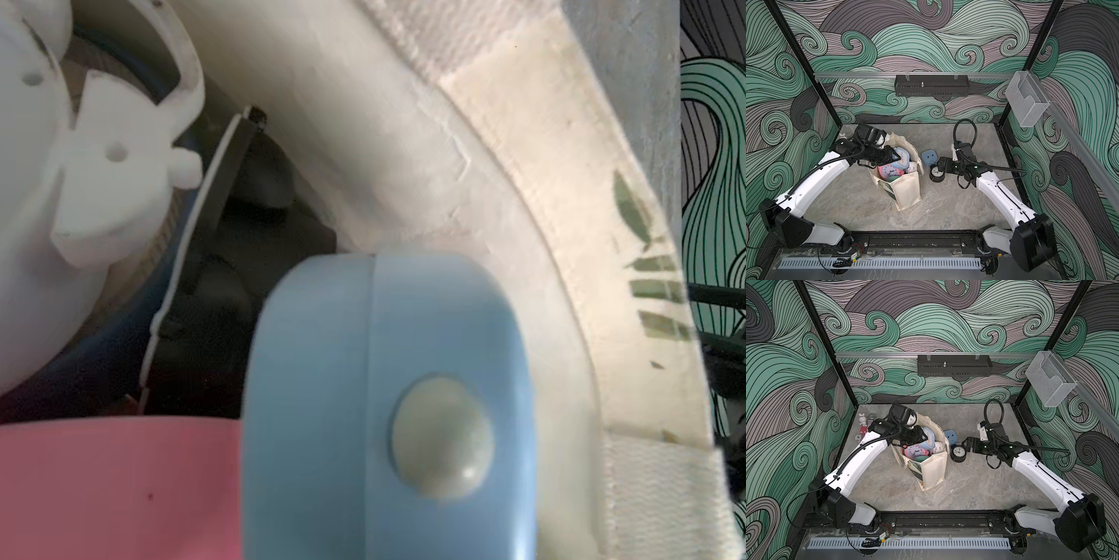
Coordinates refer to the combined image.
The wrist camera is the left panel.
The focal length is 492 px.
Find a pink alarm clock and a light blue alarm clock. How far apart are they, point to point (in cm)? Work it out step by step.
Pink alarm clock: at (29, 510), depth ≈ 9.7 cm
Light blue alarm clock: at (388, 464), depth ≈ 7.1 cm
Gap in the image plane ≈ 7.3 cm
Depth gap = 9.7 - 7.1 = 2.6 cm
Distance = √(gap in the image plane² + depth gap²) = √(7.3² + 2.6²) = 7.7 cm
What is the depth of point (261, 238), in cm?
14.9
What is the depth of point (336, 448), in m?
0.07
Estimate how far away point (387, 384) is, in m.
0.07
